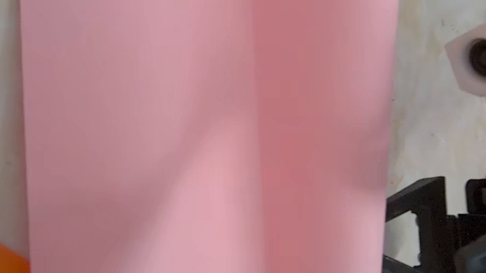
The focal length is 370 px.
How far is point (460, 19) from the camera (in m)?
0.392
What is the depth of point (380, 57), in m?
0.156
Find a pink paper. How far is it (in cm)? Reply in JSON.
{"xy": [206, 46], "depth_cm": 15.4}
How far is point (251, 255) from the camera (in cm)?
15.5
